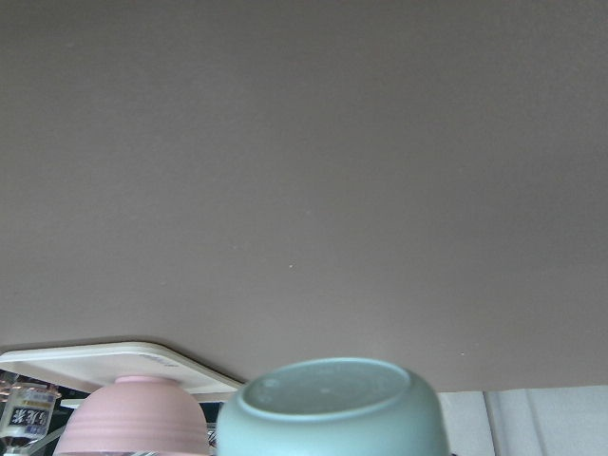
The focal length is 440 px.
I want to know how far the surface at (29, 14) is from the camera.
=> 13.7 centimetres
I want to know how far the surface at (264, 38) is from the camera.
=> 14.5 centimetres
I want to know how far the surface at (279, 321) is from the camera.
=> 40.4 centimetres
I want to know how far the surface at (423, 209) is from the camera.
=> 23.7 centimetres
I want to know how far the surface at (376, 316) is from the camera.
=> 39.3 centimetres
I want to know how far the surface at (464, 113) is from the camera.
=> 17.5 centimetres
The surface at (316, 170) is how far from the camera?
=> 20.8 centimetres
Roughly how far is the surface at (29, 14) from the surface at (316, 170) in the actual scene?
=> 12.2 centimetres
